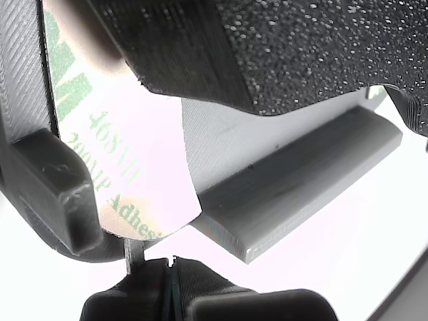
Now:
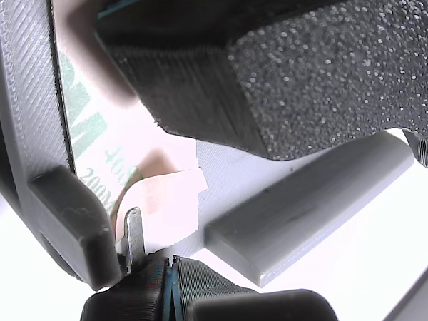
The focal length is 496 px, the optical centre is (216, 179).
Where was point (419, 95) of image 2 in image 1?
[406, 48]
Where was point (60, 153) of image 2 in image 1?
[43, 115]
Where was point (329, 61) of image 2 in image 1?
[314, 6]
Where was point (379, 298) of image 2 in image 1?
[366, 294]
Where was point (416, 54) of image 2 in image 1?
[401, 3]
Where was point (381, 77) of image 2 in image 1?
[367, 26]
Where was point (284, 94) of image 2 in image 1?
[270, 40]
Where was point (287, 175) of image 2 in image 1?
[272, 152]
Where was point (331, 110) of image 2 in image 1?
[317, 60]
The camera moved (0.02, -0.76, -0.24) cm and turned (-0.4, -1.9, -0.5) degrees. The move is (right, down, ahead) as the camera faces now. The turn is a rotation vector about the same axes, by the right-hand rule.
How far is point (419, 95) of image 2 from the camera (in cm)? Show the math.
Same point in image 1: (406, 48)
Lens distortion: too large to triangulate
Depth by eye ≈ 7.2 cm
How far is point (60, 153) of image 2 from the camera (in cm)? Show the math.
Same point in image 1: (43, 115)
Lens distortion: too large to triangulate
Depth by eye ≈ 8.8 cm
